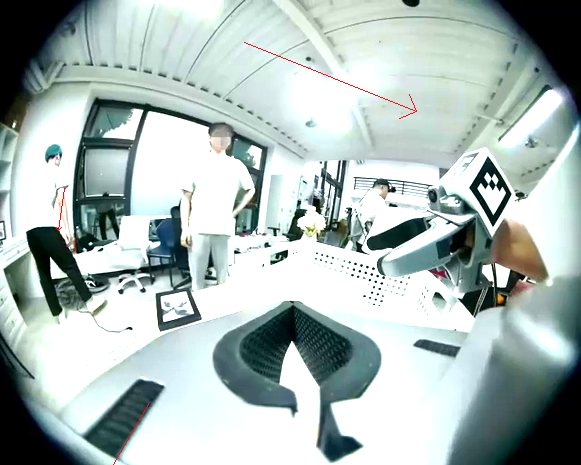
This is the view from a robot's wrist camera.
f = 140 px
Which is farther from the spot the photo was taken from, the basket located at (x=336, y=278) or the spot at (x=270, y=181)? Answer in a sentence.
Comparing how far the basket located at (x=336, y=278) and the spot at (x=270, y=181) are from the camera, the farther is the spot at (x=270, y=181).
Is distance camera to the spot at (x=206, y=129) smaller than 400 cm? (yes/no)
Yes
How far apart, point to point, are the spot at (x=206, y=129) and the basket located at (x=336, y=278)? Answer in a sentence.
The distance of the spot at (x=206, y=129) from the basket located at (x=336, y=278) is about 315 cm.
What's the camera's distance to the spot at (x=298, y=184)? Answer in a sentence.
From the lens, the spot at (x=298, y=184) is about 313 cm away.
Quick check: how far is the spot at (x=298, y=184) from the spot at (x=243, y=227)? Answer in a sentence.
The vector from the spot at (x=298, y=184) to the spot at (x=243, y=227) has a length of 166 cm.
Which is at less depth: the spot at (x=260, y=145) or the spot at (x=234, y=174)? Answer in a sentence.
Depth-wise, of the spot at (x=260, y=145) and the spot at (x=234, y=174), the nearer is the spot at (x=234, y=174).
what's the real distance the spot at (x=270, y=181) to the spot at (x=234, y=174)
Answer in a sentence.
Measured in 3D, the distance from the spot at (x=270, y=181) to the spot at (x=234, y=174) is 205 cm.
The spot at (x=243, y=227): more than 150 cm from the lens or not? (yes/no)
Yes
